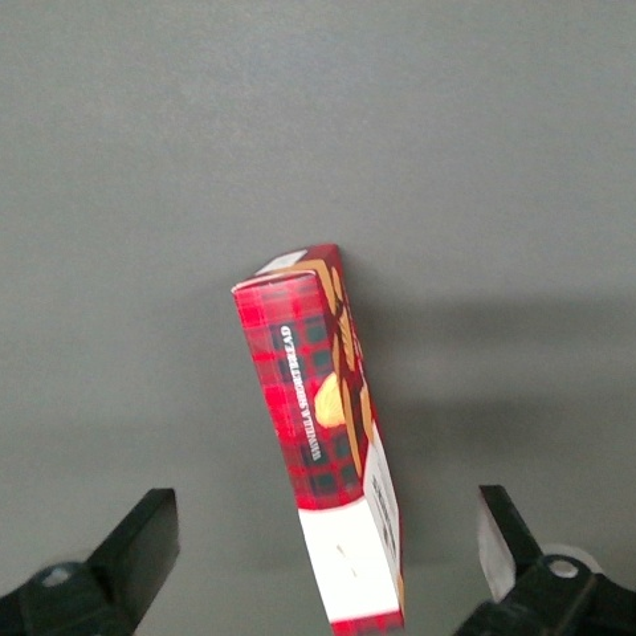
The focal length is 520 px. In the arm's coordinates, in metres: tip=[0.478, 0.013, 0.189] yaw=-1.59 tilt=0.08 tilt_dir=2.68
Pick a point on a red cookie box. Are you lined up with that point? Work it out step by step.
Red cookie box: at (321, 424)
Going straight down, the gripper lands at: (342, 381)
Offset right in the picture: about -0.010 m
Offset up in the picture: about -0.018 m
Picture right, in the arm's axes = (cos(yaw), sin(yaw)) = (cos(-1.59), sin(-1.59)) = (-0.019, -1.000)
Picture up, in the arm's axes = (-sin(yaw), cos(yaw)) = (1.000, -0.019)
Move = offset right * picture right + offset up * picture up = -0.010 * (-0.019, -1.000) + (-0.018) * (1.000, -0.019) = (-0.018, 0.010) m
New position = tip + move = (0.478, 0.013) + (-0.018, 0.010) = (0.460, 0.023) m
Distance to move = sqrt((-0.018)^2 + 0.010^2) = 0.021 m
Lined up (within 0.02 m)? 0.021 >= 0.02, so no
